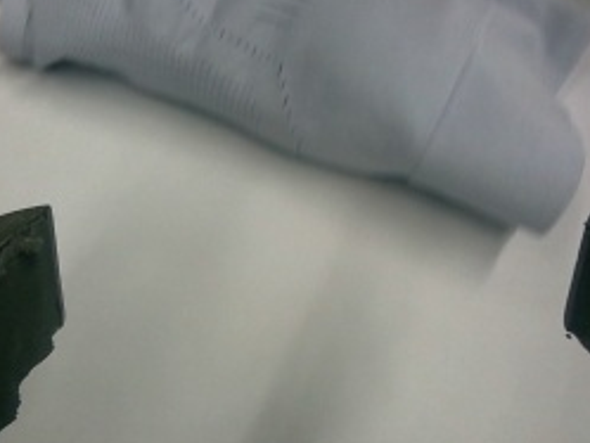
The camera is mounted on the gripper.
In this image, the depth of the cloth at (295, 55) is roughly 212 mm.
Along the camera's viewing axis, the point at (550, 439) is 193 mm out.
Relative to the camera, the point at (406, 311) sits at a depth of 212 mm.
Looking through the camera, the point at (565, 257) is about 229 mm away.
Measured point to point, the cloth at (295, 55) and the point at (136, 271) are 112 mm apart.
